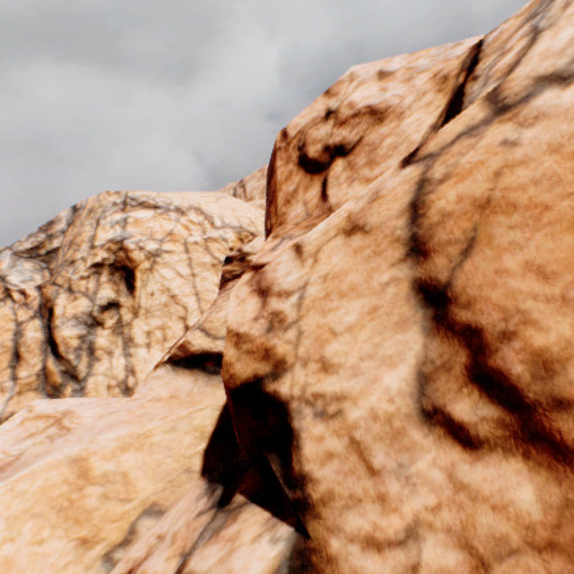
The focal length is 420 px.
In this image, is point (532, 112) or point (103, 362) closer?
point (532, 112)

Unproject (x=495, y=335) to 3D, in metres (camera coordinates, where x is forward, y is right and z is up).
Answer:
(2.81, 1.46, -0.33)

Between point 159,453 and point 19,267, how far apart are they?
19471 millimetres

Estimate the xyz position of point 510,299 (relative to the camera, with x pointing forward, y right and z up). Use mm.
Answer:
(2799, 1555, -86)

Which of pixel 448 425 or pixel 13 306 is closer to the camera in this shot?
pixel 448 425

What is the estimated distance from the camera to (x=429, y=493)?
2.73 meters

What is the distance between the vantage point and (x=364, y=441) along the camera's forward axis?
310 centimetres

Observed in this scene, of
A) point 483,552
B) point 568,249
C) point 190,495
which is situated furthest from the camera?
point 190,495

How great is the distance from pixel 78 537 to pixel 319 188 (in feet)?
19.3

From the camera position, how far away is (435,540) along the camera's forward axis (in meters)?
2.62

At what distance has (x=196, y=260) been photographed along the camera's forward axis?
1947 cm

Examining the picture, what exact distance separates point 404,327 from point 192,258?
56.2 ft

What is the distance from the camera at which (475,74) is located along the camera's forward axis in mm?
4683

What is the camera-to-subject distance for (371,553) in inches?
111

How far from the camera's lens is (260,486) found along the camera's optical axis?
4.12 meters

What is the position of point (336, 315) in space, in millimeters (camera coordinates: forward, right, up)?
(3668, 445, -249)

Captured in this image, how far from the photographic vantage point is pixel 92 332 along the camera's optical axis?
18.4 meters

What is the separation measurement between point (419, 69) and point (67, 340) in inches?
669

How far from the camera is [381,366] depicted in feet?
10.6

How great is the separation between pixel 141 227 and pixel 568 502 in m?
20.4

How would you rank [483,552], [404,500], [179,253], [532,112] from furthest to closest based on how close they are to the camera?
[179,253] → [532,112] → [404,500] → [483,552]

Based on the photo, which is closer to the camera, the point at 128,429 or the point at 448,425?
the point at 448,425

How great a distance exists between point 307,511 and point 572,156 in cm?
325
